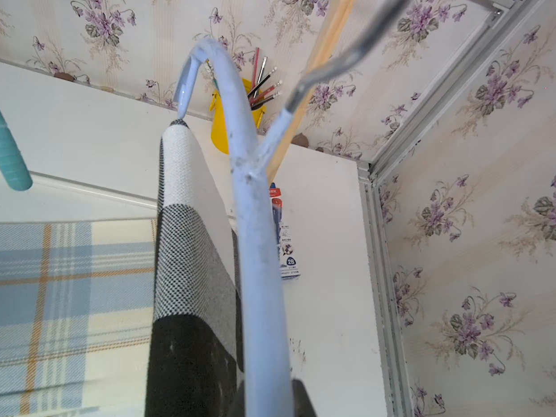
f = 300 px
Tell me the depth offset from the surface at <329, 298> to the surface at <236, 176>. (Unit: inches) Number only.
-18.2
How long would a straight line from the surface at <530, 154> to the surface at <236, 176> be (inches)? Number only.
21.7
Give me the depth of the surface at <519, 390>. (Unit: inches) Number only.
16.2
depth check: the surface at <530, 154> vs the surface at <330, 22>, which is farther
surface at <530, 154>
